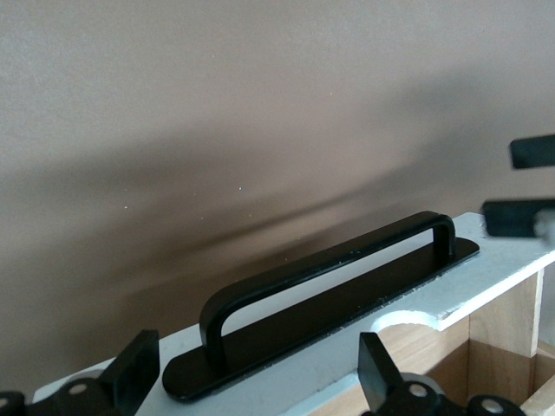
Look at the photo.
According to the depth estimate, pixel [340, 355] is 17 cm from the camera.
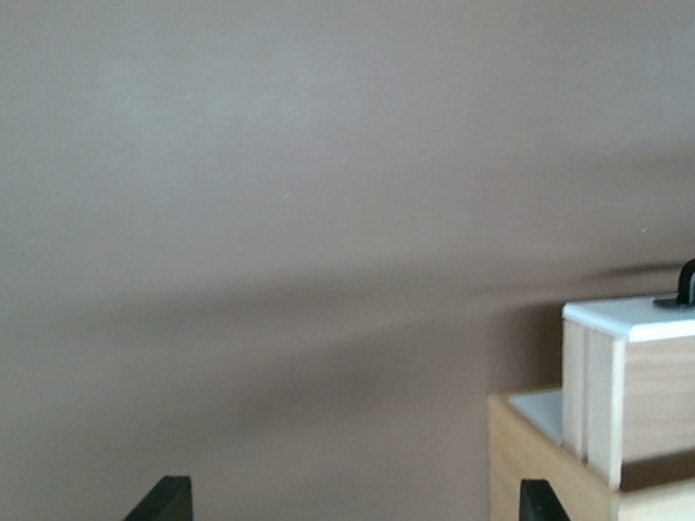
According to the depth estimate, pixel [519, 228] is 51 cm from the camera.
